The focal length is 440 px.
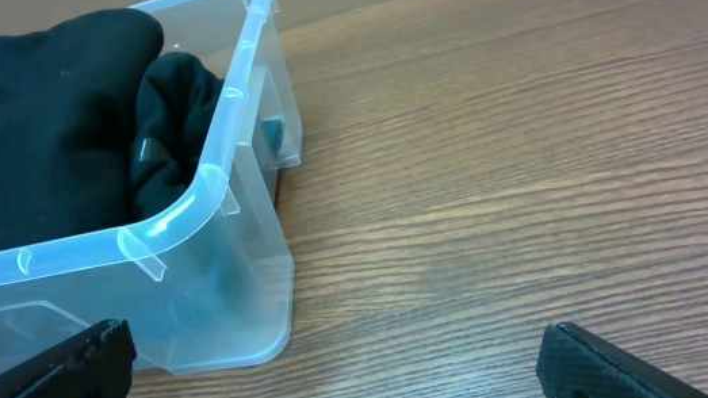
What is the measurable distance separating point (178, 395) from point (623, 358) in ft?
0.79

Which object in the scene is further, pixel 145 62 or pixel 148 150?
pixel 145 62

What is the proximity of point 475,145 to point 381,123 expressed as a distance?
3.35 inches

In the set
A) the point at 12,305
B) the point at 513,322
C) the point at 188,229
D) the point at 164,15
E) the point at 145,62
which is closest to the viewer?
the point at 188,229

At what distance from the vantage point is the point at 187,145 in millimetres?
260

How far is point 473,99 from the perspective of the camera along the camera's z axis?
365 mm

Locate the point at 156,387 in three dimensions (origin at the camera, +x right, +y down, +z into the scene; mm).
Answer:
(-116, 110, 254)

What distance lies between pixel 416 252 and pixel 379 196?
0.06m

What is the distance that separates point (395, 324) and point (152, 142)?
16.7 cm

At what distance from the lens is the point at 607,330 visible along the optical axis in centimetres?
21.8

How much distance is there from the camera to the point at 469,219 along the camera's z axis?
0.28 meters

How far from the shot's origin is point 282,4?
0.54m

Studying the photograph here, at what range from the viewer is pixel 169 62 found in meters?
0.26

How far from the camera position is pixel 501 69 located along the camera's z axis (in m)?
0.38

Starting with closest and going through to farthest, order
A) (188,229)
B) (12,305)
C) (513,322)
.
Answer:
1. (188,229)
2. (12,305)
3. (513,322)

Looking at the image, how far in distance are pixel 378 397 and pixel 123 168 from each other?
0.17 m

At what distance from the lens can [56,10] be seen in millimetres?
533

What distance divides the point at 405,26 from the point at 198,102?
0.974 ft

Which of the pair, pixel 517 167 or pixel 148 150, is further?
pixel 517 167

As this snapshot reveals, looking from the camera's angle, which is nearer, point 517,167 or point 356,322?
point 356,322

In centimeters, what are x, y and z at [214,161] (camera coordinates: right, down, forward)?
(-5.3, -1.4, 16.4)

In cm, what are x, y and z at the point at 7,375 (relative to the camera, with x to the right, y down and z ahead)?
(-5.3, 2.7, 6.5)

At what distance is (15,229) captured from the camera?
0.18m
